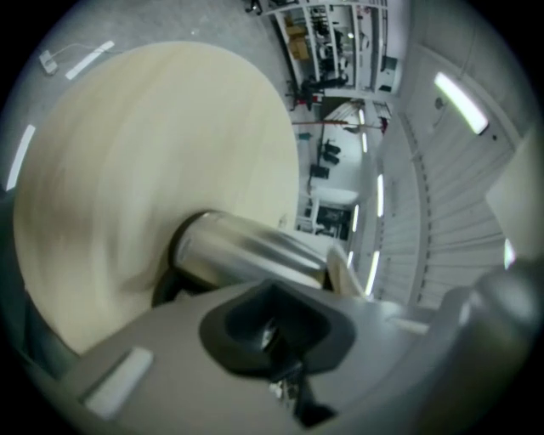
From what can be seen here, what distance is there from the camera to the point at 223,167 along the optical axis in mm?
221

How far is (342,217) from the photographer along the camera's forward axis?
5231 mm

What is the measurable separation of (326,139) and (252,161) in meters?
5.48

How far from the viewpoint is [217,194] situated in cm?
22.4

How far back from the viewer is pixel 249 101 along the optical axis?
0.23 m

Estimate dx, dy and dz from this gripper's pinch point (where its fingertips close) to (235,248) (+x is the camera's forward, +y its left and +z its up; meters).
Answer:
(0.035, 0.053, 0.016)

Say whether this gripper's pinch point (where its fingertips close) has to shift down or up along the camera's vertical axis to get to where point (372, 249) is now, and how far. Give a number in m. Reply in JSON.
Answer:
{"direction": "down", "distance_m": 0.907}

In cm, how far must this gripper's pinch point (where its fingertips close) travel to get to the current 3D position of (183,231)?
13.8

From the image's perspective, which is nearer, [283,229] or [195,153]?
[195,153]

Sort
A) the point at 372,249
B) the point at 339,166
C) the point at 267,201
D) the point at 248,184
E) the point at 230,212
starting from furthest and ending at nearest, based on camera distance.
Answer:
1. the point at 339,166
2. the point at 372,249
3. the point at 267,201
4. the point at 248,184
5. the point at 230,212

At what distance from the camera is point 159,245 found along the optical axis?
0.445 ft

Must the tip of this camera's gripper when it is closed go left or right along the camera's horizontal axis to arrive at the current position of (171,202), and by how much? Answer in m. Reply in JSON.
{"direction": "left", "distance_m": 0.146}

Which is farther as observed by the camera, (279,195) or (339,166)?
(339,166)

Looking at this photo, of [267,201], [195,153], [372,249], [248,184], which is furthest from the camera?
[372,249]

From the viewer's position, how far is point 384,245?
104.83 inches

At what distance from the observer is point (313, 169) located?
474.7 cm

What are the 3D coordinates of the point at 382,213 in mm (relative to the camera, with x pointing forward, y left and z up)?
(2620, -2695, 83)

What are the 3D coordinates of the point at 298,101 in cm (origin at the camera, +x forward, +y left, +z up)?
(216.0, -53.8, 248.5)

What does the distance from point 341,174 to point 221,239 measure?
5.30 meters

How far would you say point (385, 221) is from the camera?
2824 millimetres

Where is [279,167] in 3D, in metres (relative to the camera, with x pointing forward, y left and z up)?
(0.468, -0.021, 0.188)

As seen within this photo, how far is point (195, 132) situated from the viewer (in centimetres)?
14.9

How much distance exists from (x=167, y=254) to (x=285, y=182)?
506 millimetres

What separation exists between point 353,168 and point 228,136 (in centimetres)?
535.2

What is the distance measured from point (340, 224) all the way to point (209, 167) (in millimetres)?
5898

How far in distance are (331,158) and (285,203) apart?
16.201ft

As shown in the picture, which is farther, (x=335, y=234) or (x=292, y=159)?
(x=335, y=234)
